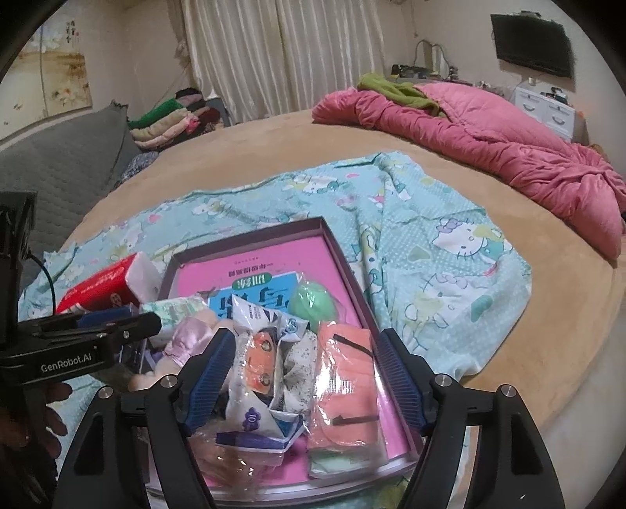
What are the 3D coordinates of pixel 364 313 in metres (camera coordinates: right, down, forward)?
(0.051, 0.042, 0.217)

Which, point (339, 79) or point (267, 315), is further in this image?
point (339, 79)

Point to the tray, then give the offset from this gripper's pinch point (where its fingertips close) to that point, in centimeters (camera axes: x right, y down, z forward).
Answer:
(344, 269), offset (3.8, -3.5, 13.2)

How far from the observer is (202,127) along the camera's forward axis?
1566 mm

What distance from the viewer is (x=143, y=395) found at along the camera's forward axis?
64mm

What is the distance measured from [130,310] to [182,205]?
403mm

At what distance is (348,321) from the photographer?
233 millimetres

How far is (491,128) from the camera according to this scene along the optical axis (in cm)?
43.9

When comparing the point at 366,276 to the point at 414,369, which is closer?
the point at 414,369

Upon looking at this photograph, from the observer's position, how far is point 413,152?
0.57 m

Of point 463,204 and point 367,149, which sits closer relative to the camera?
point 463,204

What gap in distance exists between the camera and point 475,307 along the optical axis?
7.15 inches

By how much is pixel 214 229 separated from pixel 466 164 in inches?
24.56

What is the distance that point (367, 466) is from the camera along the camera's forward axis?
0.371 feet

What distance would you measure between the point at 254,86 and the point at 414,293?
110.73 inches

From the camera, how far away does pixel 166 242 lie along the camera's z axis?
0.42 metres

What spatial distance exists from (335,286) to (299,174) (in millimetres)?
358

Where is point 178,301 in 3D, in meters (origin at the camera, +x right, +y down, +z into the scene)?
(-0.139, 0.036, 0.231)
